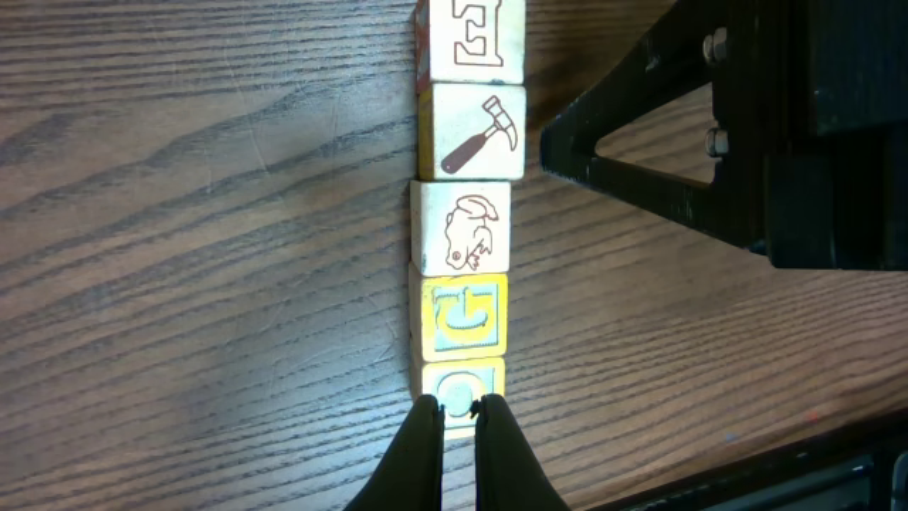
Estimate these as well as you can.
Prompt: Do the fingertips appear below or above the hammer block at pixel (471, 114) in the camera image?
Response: below

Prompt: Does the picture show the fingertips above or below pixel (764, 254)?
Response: below

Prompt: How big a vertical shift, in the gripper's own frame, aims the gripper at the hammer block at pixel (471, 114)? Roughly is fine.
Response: up by 5 centimeters

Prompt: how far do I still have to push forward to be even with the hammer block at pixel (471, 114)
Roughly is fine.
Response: about 7 centimeters

